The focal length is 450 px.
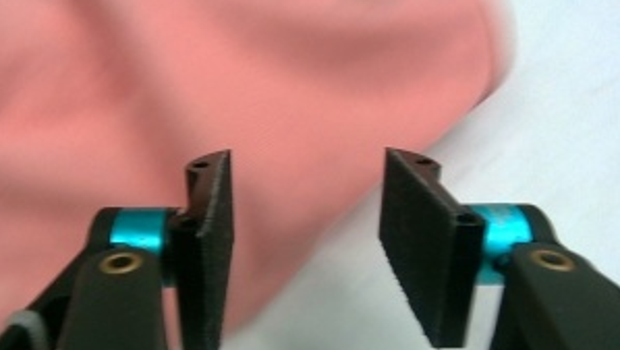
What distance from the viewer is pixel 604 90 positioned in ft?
0.588

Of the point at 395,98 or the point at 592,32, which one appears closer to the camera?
the point at 395,98

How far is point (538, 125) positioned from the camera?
0.560 ft

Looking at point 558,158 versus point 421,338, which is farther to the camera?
point 558,158

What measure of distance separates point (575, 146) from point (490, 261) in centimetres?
10.4

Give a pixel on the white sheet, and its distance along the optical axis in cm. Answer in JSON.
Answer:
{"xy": [612, 65], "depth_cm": 18.7}

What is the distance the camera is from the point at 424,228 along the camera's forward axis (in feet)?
0.284

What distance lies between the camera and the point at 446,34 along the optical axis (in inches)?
7.03

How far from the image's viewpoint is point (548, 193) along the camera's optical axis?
6.05 inches

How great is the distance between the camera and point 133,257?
7.0 cm

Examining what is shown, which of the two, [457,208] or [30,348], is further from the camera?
[457,208]

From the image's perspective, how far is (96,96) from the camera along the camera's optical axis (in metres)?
0.167

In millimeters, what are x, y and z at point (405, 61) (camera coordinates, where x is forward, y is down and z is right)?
(170, -42, 34)

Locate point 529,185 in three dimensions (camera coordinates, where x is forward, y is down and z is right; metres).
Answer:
(0.156, 0.004, 0.072)

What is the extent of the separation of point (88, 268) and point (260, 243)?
6.3 cm

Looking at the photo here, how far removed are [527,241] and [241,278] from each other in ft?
0.254

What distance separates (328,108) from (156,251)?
98 millimetres

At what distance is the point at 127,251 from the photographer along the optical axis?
0.232ft
